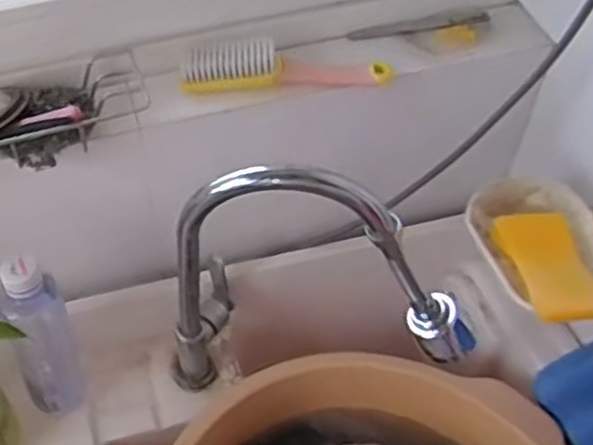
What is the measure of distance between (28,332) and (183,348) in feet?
0.511

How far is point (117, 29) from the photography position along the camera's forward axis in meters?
0.653

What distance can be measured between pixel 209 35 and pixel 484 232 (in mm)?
292

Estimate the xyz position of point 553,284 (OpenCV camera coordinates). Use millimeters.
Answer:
(193, 48, 591)

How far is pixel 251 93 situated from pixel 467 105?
201mm

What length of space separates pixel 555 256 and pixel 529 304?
0.145 ft

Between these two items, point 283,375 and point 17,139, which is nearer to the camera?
point 17,139

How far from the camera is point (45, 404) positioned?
66.1 cm

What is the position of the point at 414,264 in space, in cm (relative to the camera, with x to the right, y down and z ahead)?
(12.7, 4.7, 83.9)

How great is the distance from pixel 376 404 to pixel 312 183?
1.046 feet

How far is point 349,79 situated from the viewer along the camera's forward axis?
654 millimetres

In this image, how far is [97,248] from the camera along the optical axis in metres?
0.733

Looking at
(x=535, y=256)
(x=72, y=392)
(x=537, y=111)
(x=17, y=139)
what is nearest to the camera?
(x=17, y=139)

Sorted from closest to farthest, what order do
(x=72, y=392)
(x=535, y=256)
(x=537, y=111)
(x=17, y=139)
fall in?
1. (x=17, y=139)
2. (x=535, y=256)
3. (x=72, y=392)
4. (x=537, y=111)

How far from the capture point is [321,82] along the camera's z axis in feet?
2.154

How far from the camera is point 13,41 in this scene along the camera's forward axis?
0.624 meters

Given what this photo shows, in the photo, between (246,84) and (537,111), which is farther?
(537,111)

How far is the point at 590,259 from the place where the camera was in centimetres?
63.7

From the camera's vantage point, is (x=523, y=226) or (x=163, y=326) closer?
(x=523, y=226)

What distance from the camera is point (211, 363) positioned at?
0.737 metres

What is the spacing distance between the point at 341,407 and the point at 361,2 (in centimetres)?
39.8

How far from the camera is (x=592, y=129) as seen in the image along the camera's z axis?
2.256 feet

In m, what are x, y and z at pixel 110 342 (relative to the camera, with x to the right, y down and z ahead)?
(-0.193, 0.125, 0.732)
